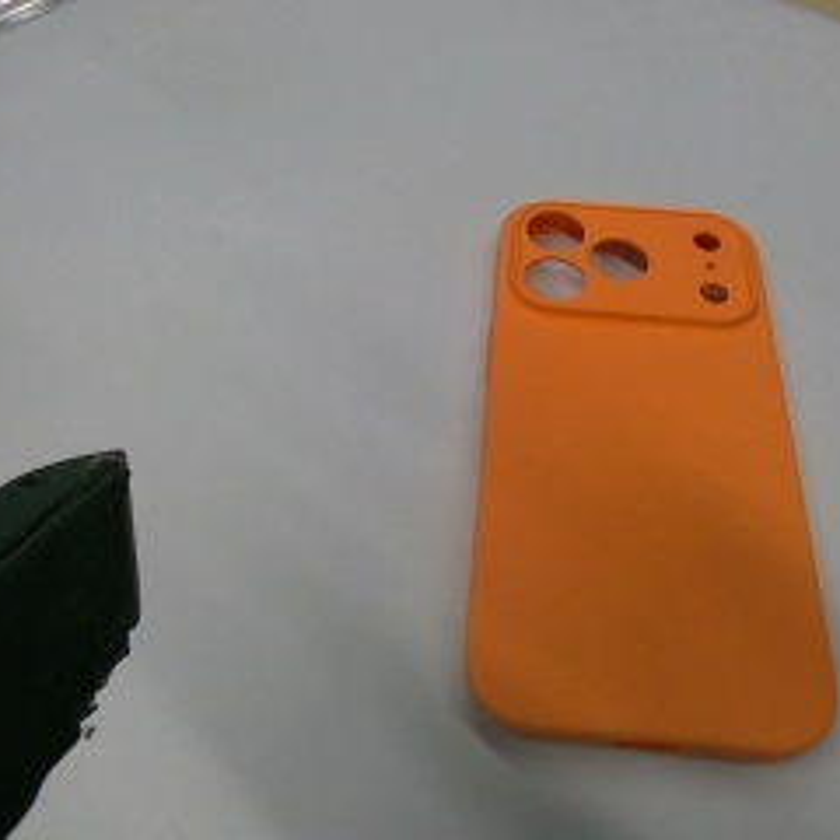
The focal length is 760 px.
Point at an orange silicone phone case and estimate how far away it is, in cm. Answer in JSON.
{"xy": [652, 638], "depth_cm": 15.6}
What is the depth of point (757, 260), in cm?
21.5
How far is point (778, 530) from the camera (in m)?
0.170
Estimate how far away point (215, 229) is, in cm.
24.2
